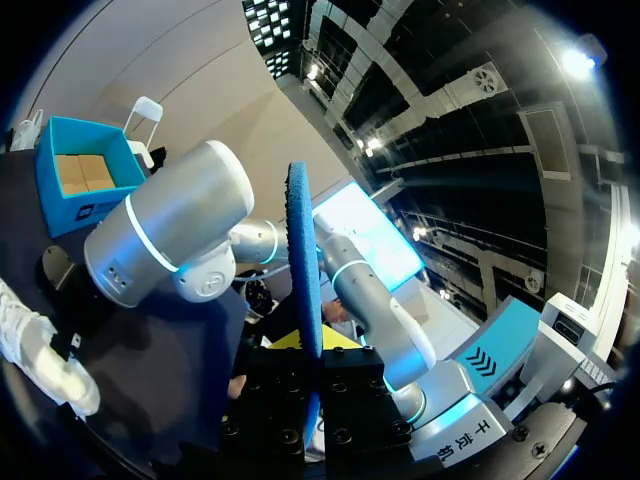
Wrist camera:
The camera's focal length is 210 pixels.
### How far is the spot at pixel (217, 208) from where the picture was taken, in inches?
~7.0 in.

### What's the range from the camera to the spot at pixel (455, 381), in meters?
~0.351 m.

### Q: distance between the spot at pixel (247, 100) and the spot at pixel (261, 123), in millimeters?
~386 mm.

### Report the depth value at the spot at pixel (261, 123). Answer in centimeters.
~211.1 cm.

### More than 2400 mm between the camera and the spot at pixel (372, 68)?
Yes.

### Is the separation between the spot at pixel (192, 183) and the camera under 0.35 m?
Yes.

